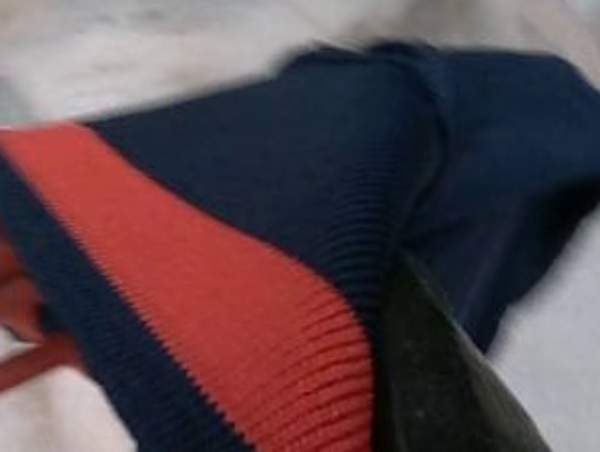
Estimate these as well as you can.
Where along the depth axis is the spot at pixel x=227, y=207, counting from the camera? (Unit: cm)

7.9 centimetres

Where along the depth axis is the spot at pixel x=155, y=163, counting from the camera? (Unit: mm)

88 millimetres

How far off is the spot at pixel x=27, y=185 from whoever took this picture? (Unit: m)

0.081 metres

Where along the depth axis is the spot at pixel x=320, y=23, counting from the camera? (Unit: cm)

98.9 centimetres

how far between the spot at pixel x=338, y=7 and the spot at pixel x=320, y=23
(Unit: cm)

3.1 centimetres

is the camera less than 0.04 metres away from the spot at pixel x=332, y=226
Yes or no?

no

